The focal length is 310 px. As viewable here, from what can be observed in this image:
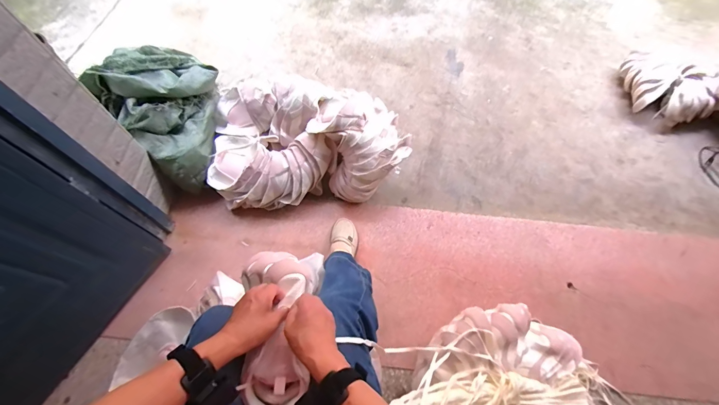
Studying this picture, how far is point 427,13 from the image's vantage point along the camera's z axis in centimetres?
186.3

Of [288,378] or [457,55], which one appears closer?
[288,378]

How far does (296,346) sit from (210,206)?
783 mm

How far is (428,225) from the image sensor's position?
1.077m

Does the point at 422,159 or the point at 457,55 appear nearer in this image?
the point at 422,159

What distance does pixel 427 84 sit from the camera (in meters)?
1.479

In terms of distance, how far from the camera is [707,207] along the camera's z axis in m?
1.189

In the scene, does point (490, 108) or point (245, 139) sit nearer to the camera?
point (245, 139)

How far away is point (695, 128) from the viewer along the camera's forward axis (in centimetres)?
146.9

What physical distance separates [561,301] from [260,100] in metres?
1.133

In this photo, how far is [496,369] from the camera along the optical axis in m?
0.743

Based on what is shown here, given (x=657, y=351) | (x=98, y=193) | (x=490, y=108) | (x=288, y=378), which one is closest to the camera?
(x=288, y=378)

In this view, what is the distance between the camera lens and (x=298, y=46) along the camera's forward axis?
160.7 cm

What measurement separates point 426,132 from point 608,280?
82.0cm

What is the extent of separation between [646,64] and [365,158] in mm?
1471

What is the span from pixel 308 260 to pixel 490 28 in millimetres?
1763

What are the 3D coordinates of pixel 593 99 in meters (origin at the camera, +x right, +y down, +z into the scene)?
(1.106, -0.487, 1.490)

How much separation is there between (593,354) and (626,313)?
0.626ft

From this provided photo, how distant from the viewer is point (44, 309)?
2.200 feet

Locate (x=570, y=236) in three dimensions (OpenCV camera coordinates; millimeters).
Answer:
(731, 117, 1088)

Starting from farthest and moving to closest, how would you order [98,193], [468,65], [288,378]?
[468,65]
[98,193]
[288,378]

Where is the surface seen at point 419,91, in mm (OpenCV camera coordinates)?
(276, -509, 1449)

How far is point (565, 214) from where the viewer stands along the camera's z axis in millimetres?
1138
